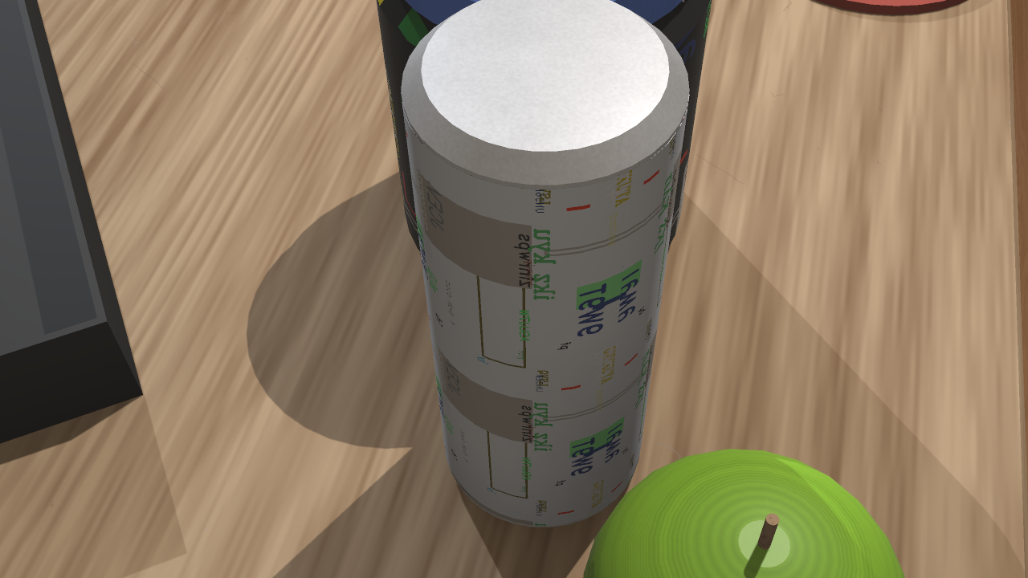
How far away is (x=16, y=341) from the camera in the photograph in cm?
33.2

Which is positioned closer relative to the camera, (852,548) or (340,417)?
(852,548)

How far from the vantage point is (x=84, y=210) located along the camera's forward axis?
339mm

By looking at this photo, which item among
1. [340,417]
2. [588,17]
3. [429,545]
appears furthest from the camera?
[340,417]

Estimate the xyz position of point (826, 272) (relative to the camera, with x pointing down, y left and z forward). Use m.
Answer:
(-0.005, -0.096, 0.348)

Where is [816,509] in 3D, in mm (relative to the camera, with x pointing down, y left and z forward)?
(44, -61, 229)

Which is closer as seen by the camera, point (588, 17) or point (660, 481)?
point (588, 17)

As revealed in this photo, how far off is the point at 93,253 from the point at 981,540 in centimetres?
25.2

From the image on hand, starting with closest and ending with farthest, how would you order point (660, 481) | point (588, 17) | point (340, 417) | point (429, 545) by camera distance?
point (588, 17) → point (660, 481) → point (429, 545) → point (340, 417)

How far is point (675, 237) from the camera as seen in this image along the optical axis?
35.8 centimetres

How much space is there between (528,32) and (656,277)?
5.7 centimetres

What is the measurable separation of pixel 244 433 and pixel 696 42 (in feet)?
0.527

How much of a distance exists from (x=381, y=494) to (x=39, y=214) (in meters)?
0.153

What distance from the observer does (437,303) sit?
23.9 centimetres

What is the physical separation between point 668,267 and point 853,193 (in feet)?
0.228

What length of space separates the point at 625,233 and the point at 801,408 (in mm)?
131

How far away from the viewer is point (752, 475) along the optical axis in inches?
9.27

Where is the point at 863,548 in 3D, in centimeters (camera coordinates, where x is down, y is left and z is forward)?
(5.2, -7.0, 22.7)

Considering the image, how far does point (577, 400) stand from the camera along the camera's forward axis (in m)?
0.247

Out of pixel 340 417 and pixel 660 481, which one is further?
pixel 340 417

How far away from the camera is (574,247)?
0.206 m

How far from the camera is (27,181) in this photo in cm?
37.3

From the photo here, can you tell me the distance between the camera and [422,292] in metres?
0.345
